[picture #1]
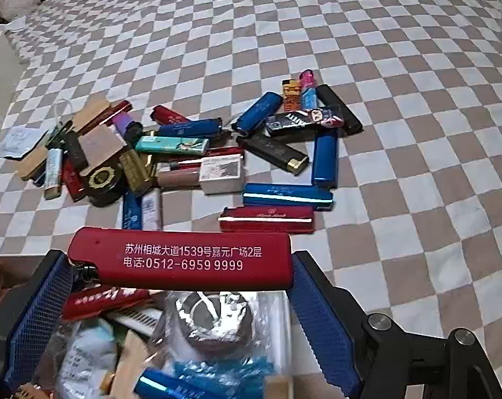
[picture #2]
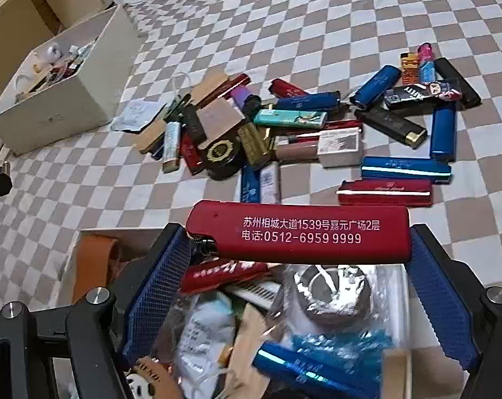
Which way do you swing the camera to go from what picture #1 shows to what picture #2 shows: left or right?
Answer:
left
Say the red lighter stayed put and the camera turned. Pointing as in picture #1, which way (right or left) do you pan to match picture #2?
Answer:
left
